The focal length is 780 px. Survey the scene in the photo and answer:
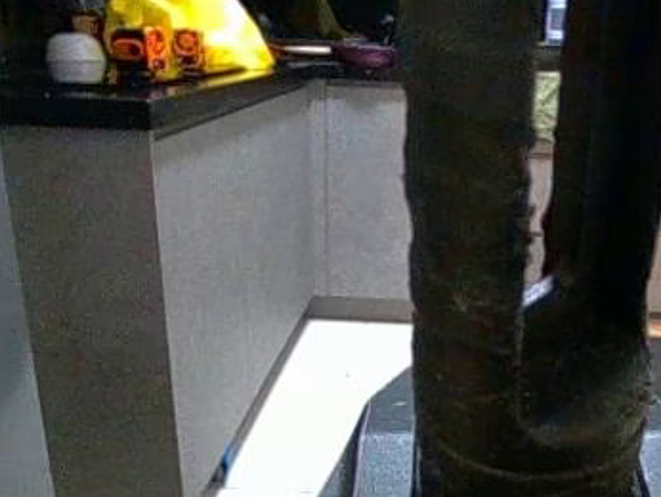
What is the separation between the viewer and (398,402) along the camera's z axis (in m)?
0.088

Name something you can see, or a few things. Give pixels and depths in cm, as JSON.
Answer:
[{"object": "black-wrapped grip", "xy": [524, 413], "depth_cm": 6.2}]

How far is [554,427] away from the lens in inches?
2.42

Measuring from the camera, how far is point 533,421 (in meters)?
0.062

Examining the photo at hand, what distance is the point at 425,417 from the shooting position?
6.5 centimetres

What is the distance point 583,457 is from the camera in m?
0.062

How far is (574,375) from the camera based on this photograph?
2.52 inches

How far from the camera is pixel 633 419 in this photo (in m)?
0.064

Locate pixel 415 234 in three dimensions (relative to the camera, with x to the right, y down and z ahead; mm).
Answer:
(7, -1, 59)

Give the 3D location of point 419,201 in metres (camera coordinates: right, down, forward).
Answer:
(0.007, -0.003, 0.058)

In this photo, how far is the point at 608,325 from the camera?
0.066 m
